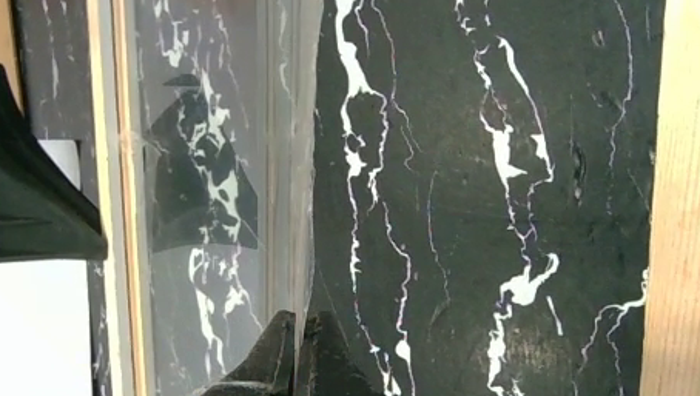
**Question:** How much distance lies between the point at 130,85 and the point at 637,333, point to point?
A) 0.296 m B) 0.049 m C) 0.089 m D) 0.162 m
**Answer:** A) 0.296 m

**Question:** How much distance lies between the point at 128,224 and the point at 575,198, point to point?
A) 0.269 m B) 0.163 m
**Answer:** A) 0.269 m

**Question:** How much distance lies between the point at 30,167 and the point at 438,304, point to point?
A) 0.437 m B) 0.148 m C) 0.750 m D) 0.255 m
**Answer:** D) 0.255 m

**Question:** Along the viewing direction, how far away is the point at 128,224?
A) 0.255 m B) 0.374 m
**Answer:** B) 0.374 m

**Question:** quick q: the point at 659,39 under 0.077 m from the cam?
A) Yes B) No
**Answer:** B) No

